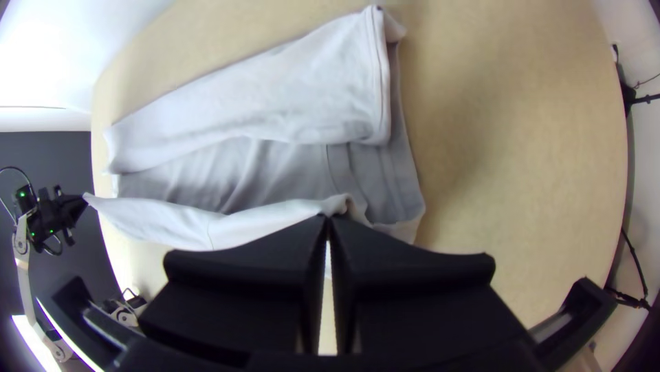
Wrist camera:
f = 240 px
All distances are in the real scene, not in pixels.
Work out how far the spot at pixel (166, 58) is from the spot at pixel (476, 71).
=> 43.0cm
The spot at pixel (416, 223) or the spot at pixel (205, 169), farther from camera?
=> The spot at pixel (205, 169)
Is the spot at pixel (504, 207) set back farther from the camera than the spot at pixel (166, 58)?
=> Nope
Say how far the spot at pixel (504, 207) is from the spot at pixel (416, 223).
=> 8.8cm
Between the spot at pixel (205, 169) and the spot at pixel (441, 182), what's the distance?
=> 25.1cm
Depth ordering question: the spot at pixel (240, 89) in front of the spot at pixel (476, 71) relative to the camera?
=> Nope
